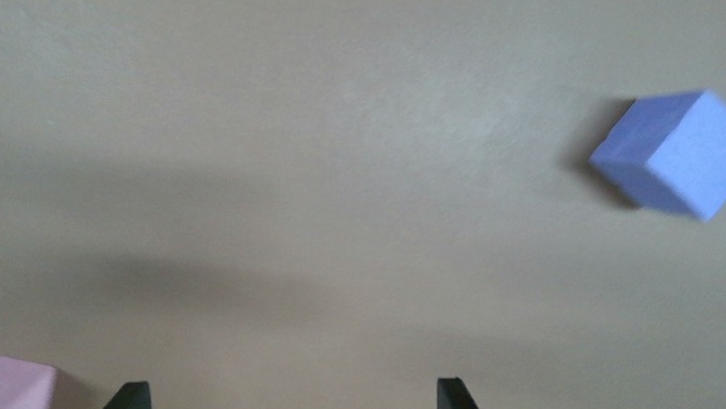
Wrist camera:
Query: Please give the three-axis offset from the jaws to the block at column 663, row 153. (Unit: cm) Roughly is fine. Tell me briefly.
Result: I'd say 22 centimeters to the right, 8 centimeters up and 15 centimeters forward.
